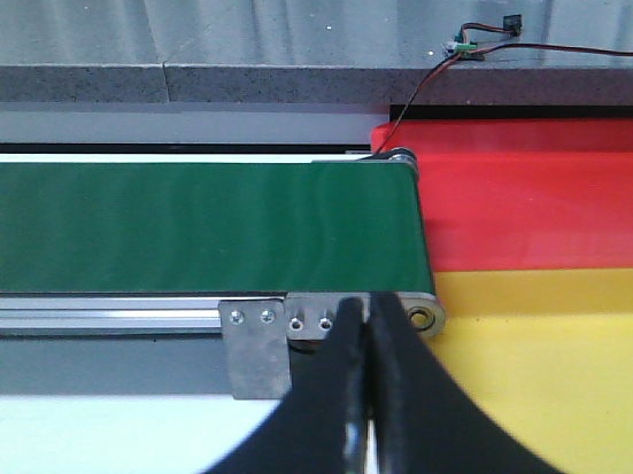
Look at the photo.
With respect to the gripper tips, the lateral displacement of the yellow tray at (574, 371) is 12 cm right.
Measured from the fingertips, the red tray at (552, 193) is 43 cm away.
The remaining forward travel before the fingers are even with the yellow tray at (574, 371) is 17 cm.
